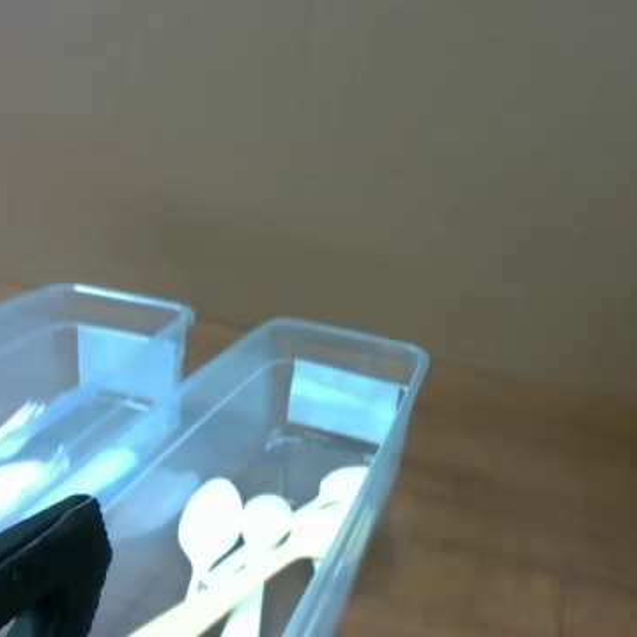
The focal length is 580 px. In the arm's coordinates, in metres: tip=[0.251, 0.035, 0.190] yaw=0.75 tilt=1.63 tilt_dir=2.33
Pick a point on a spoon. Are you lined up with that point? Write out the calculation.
Spoon: at (206, 531)
Where the gripper would land if it went straight down: below the picture
Error right in the picture ≈ -0.086 m
Error up in the picture ≈ 0.196 m
Picture right, in the arm's axes = (cos(yaw), sin(yaw)) = (cos(0.75), sin(0.75)) = (0.732, 0.682)
Picture up, in the arm's axes = (-sin(yaw), cos(yaw)) = (-0.682, 0.732)
Move = error right · picture right + error up · picture up = -0.086 · (0.732, 0.682) + 0.196 · (-0.682, 0.732) = (-0.197, 0.085) m
Target = tip + move = (0.251, 0.035) + (-0.197, 0.085) = (0.054, 0.120) m
Length of the move = √((-0.197)² + 0.085²) = 0.215 m
Lined up (within 0.02 m)? 0.215 ≥ 0.02, so no
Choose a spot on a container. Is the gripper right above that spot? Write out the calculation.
Container: at (18, 388)
Where the gripper would land if it went straight down: below the picture
Error right in the picture ≈ -0.265 m
Error up in the picture ≈ 0.310 m
Picture right, in the arm's axes = (cos(yaw), sin(yaw)) = (cos(0.75), sin(0.75)) = (0.732, 0.682)
Picture up, in the arm's axes = (-sin(yaw), cos(yaw)) = (-0.682, 0.732)
Move = error right · picture right + error up · picture up = -0.265 · (0.732, 0.682) + 0.310 · (-0.682, 0.732) = (-0.405, 0.046) m
Target = tip + move = (0.251, 0.035) + (-0.405, 0.046) = (-0.154, 0.081) m
Length of the move = √((-0.405)² + 0.046²) = 0.408 m
Lined up (within 0.02 m)? 0.408 ≥ 0.02, so no
